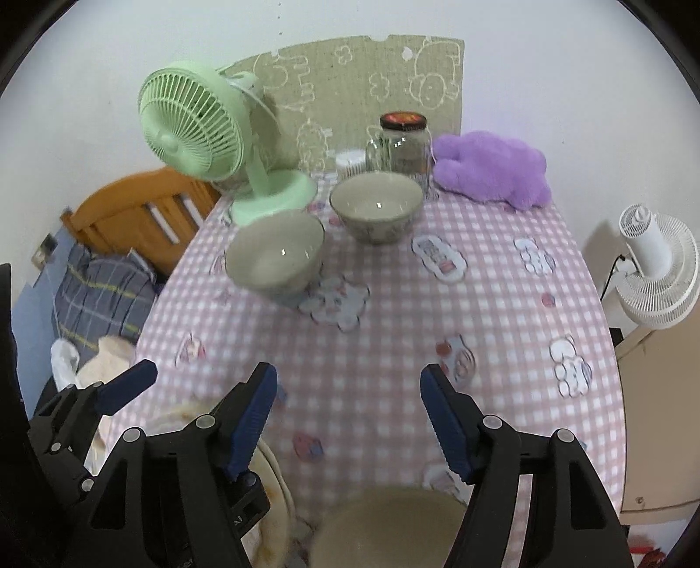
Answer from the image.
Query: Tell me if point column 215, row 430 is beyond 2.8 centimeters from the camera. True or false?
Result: true
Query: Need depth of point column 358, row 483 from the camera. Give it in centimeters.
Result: Close to 21.0 centimeters.
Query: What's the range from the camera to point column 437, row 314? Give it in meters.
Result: Approximately 0.301 meters.
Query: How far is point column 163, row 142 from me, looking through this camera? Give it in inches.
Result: Point column 163, row 142 sits about 10.2 inches away.
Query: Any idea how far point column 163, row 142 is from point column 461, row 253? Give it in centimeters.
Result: Around 44.6 centimeters, point to point.
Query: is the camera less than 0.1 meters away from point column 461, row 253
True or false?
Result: false
